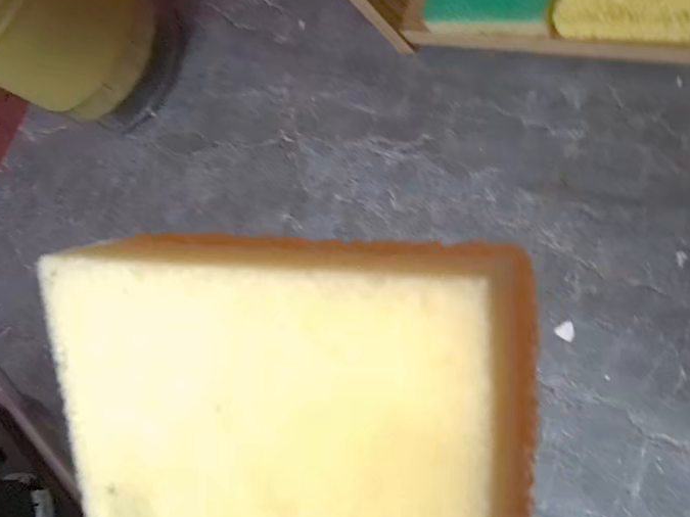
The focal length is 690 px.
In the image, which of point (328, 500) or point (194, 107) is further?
point (194, 107)

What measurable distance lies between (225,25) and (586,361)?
0.346 m

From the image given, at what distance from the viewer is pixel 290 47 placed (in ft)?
1.518

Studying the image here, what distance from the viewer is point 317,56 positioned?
44.7 centimetres

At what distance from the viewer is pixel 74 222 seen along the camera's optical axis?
0.551 meters

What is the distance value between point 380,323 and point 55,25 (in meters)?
0.439

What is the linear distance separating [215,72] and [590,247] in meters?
0.302

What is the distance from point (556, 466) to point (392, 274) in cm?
25.5

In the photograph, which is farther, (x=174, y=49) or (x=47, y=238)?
(x=47, y=238)

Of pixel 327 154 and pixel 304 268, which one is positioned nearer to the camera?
pixel 304 268

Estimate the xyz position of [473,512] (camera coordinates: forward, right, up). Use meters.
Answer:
(0.075, 0.015, -0.027)

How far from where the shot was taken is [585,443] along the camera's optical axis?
0.294 metres

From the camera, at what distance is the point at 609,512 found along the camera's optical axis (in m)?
0.281

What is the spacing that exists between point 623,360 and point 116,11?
385 millimetres

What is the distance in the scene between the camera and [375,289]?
0.077 metres

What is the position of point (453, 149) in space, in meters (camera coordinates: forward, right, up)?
(0.371, 0.060, 0.055)

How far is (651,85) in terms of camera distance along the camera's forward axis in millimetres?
316

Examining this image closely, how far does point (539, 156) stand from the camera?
341 mm

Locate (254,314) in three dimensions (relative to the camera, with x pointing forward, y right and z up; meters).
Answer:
(0.086, -0.011, -0.007)

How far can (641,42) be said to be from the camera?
0.300 metres

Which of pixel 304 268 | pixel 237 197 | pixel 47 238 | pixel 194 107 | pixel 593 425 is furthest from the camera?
pixel 47 238

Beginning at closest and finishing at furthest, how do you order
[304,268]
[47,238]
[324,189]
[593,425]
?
[304,268], [593,425], [324,189], [47,238]

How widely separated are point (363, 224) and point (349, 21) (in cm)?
12.9
